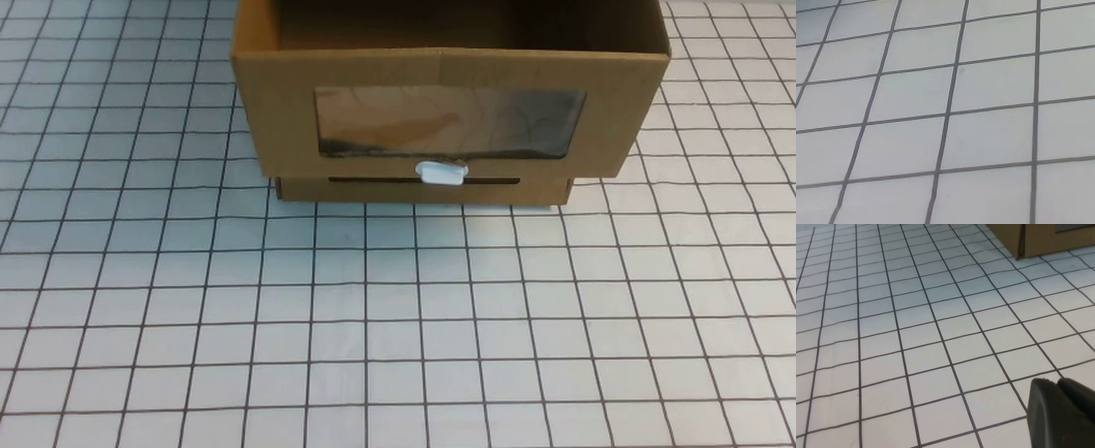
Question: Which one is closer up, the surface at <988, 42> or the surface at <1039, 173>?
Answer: the surface at <1039, 173>

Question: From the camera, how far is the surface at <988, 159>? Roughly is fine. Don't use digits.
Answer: thirty-two centimetres

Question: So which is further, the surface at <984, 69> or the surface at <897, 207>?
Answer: the surface at <984, 69>

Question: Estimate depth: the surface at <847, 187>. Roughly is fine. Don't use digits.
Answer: thirty-three centimetres

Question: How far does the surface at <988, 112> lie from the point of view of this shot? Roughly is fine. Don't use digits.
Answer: thirty-four centimetres

